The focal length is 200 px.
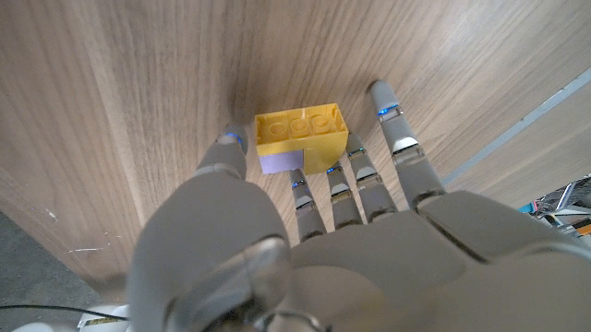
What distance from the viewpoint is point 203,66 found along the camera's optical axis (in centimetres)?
12.5

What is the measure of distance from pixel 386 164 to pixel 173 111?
0.206 metres

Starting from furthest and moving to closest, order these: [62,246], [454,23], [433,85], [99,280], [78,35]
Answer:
[99,280] > [62,246] > [433,85] > [454,23] > [78,35]

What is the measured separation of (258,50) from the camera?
0.401ft

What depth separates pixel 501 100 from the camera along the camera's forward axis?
0.600 feet

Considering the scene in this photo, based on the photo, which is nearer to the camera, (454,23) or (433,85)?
(454,23)

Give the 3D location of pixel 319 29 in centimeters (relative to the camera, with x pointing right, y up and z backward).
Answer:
(1.4, 7.9, -11.9)

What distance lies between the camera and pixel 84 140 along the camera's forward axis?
0.490ft

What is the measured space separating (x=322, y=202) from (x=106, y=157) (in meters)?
0.217

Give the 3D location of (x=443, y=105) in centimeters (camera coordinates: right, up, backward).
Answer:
(12.7, 5.6, -17.7)

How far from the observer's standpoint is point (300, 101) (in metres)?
0.152

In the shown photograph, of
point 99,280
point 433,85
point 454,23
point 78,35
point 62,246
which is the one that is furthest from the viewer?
point 99,280

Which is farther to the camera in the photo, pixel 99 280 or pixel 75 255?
pixel 99 280

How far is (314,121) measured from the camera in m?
0.148

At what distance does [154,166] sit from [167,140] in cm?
3.3

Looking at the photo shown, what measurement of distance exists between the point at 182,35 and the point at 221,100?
0.129 ft

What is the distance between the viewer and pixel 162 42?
113mm

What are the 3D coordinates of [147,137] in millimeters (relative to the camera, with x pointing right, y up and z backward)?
(-113, 27, -155)

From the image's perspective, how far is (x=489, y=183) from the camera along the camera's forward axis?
30.3cm

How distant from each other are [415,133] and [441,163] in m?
0.078

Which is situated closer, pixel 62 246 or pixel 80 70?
pixel 80 70

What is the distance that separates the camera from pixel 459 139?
0.215 meters

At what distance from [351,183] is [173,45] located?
0.202 metres
